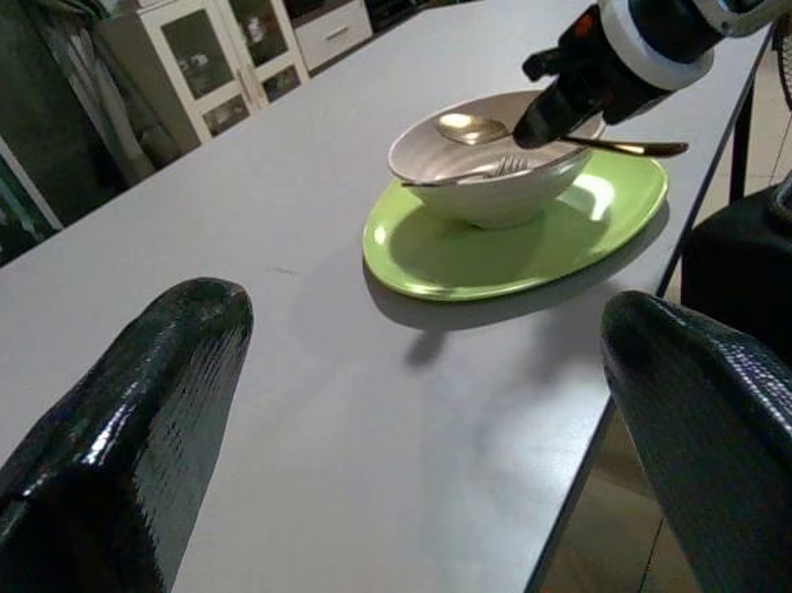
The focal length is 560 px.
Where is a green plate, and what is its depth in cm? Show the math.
Pixel: (426, 256)
Edge pixels: (364, 251), (657, 207)
Size in the image = sqrt((657 - 364)^2 + (251 - 207)^2) = 296 px
Actual size ≈ 19.8 cm
Distance from the camera = focal length * actual size / size in the image = 560 * 19.8 / 296 = 37.5 cm
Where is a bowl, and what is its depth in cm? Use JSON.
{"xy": [508, 201], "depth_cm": 36.4}
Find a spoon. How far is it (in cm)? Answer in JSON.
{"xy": [466, 129], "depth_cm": 44.8}
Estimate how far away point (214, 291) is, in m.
0.089
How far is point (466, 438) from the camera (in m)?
0.265
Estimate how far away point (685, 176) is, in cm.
39.3
